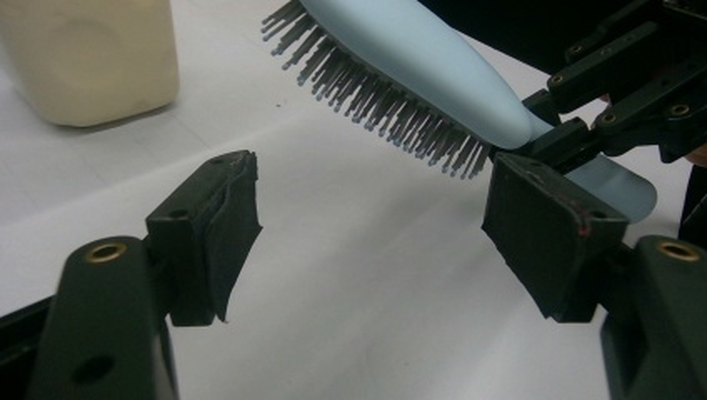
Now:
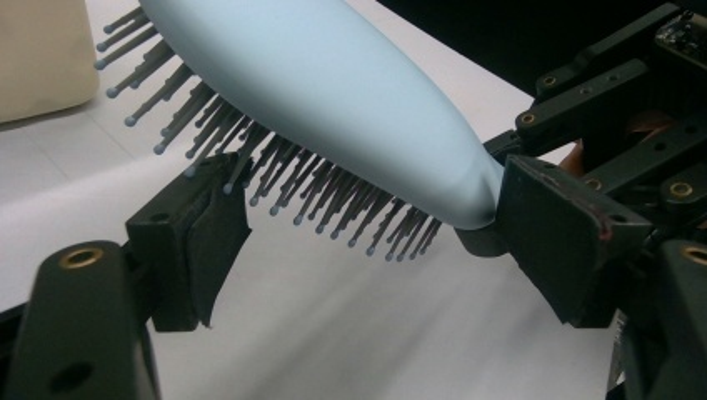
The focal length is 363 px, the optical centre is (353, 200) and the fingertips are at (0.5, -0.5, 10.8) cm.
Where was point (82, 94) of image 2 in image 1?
[166, 96]
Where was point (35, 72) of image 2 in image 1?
[136, 78]
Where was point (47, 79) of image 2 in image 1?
[143, 83]
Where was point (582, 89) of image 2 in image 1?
[603, 50]
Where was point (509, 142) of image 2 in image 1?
[540, 97]
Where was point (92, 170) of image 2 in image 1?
[178, 157]
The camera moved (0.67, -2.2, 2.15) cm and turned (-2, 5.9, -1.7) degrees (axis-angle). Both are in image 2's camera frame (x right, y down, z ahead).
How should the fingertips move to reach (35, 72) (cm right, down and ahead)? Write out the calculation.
Match in image 1: (136, 78)
Lens distortion: small
Without the rotation = (136, 78) rotated by (2, -5.9, 1.7) degrees = (83, 47)
Parallax in x = 83 - 35 = 48 px
Pixels from centre = 83 - 353 = -270 px
Depth = (focal length * move right - pixels from centre * move ahead) / parallax = (363 * 0.67 - (-270) * 2.15) / 48 = (243.21 - (-580.5)) / 48 = 823.71 / 48 = 17.2 cm
Right of the camera = (x - centre x) * depth / focal length = (35 - 353) * 17.2 / 363 = -15.1 cm
Down from the camera = (y - centre y) * depth / focal length = (72 - 200) * 17.2 / 363 = -6.1 cm
Offset = (right, down, depth) - fingertips = (-15.1, -6.1, 17.2) - (0.5, -0.5, 10.8) = (-15.6, -5.6, 6.4) cm
Would closing now pinch that exact spot? no
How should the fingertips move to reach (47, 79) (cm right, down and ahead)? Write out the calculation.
Match in image 1: (143, 83)
Lens distortion: small
Without the rotation = (143, 83) rotated by (2, -5.9, 1.7) degrees = (91, 53)
Parallax in x = 91 - 47 = 44 px
Pixels from centre = 91 - 353 = -262 px
Depth = (focal length * move right - pixels from centre * move ahead) / parallax = (363 * 0.67 - (-262) * 2.15) / 44 = (243.21 - (-563.3)) / 44 = 806.51 / 44 = 18.3 cm
Right of the camera ≈ -15.6 cm
Down from the camera ≈ -6.2 cm
Offset = (right, down, depth) - fingertips = (-15.6, -6.2, 18.3) - (0.5, -0.5, 10.8) = (-16.1, -5.7, 7.5) cm
Would closing now pinch that exact spot? no
